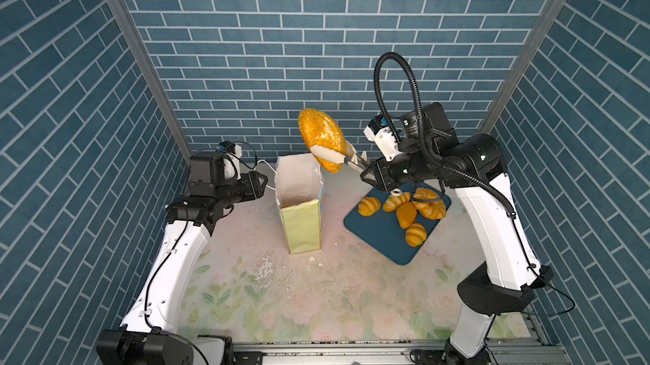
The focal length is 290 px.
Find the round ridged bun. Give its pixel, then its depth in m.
(368, 206), 1.048 m
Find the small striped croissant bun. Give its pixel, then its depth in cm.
(416, 233), 97.8 cm
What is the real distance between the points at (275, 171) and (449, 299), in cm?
65.6
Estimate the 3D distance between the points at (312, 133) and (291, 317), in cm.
53.5
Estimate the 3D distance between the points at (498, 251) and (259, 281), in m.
0.69
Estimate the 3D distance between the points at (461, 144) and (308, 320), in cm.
65.3
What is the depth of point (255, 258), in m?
0.96
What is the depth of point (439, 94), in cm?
103.0
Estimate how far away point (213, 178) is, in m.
0.57
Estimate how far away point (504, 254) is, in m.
0.43
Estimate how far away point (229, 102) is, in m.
1.06
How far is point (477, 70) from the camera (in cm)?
96.5
